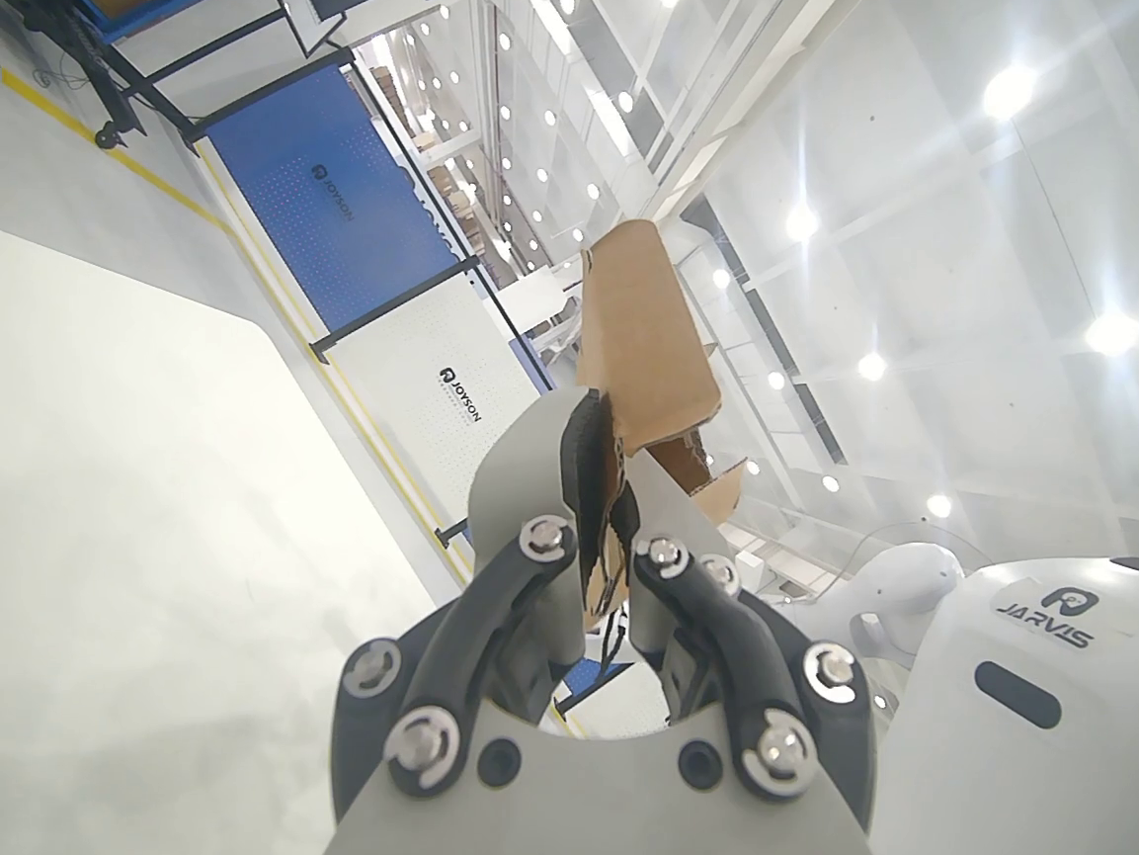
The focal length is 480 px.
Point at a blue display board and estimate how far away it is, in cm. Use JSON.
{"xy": [304, 155], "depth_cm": 277.6}
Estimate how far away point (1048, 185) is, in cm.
270.2
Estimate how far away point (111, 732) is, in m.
0.194
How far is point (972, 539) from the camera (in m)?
4.658
